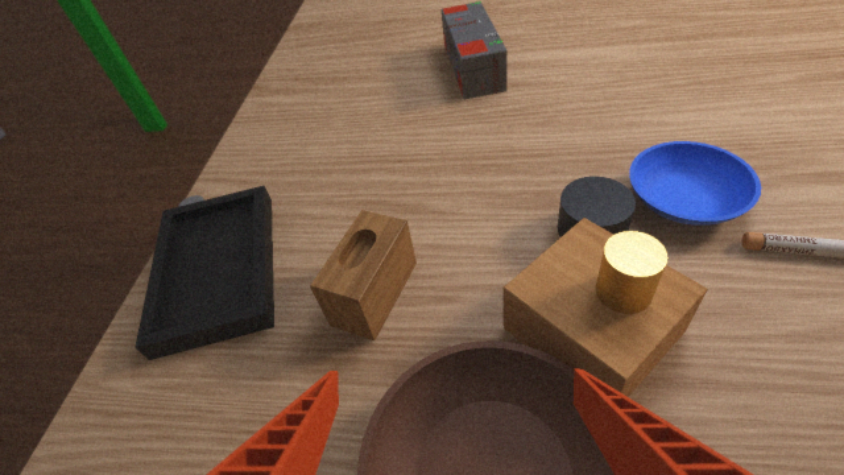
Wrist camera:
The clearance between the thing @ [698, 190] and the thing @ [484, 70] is 15.2 cm.
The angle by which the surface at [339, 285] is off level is 1°.
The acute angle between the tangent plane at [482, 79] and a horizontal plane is 90°.
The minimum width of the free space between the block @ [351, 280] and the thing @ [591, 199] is 10.0 cm.
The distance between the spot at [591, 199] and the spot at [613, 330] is 10.6 cm.
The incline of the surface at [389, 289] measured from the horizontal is 90°.
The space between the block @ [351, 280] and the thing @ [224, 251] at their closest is 3.7 cm.
